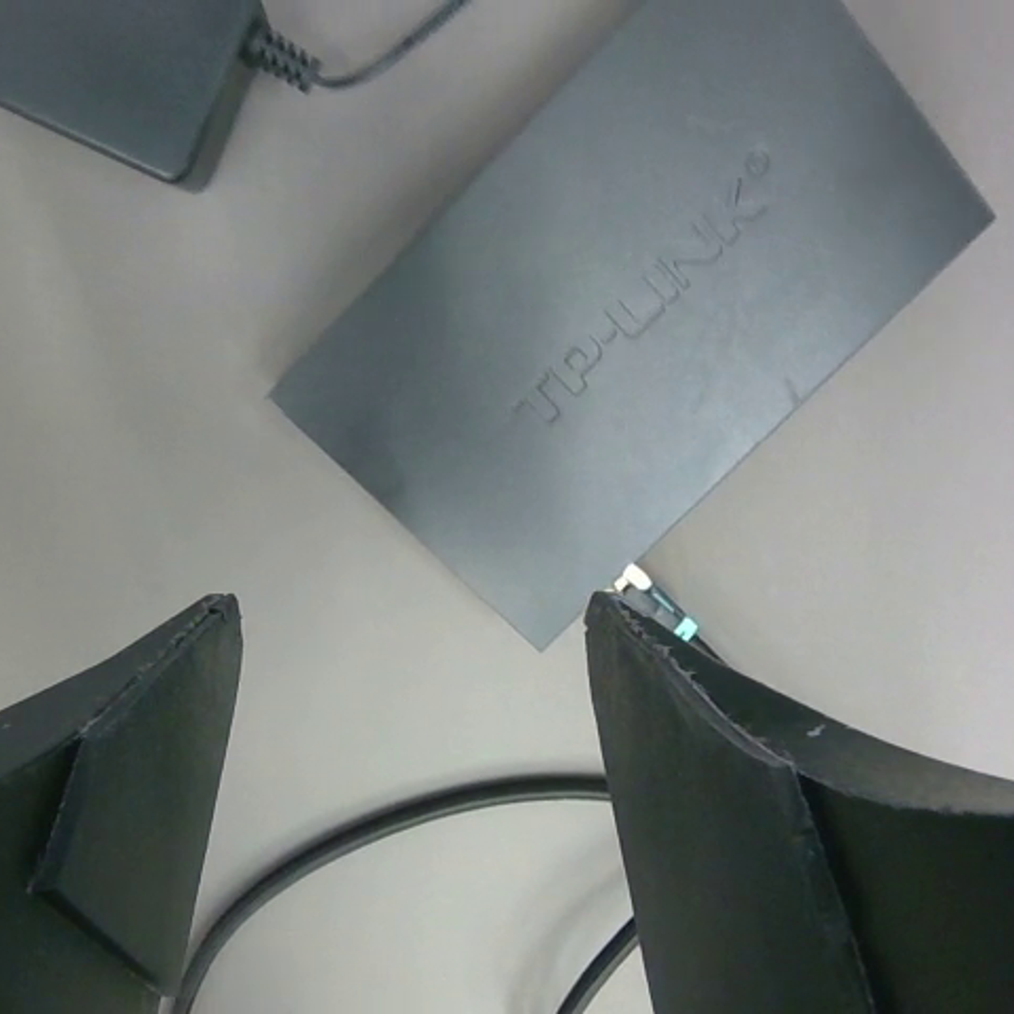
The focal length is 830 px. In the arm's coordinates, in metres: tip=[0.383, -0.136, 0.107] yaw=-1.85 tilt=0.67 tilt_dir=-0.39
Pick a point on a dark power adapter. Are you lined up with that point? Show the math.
Dark power adapter: pixel (144, 79)
Where the gripper would land, going straight down: (391, 529)
Error right in the picture ≈ -0.053 m
Error up in the picture ≈ 0.104 m
Picture right, in the arm's axes = (cos(yaw), sin(yaw)) = (cos(-1.85), sin(-1.85)) = (-0.276, -0.961)
Picture up, in the arm's axes = (-sin(yaw), cos(yaw)) = (0.961, -0.276)
Move = error right × picture right + error up × picture up = -0.053 × (-0.276, -0.961) + 0.104 × (0.961, -0.276) = (0.115, 0.022) m
New position = tip + move = (0.383, -0.136) + (0.115, 0.022) = (0.498, -0.114) m
Length of the move = √(0.115² + 0.022²) = 0.117 m
Lined up (within 0.02 m)? 0.117 ≥ 0.02, so no
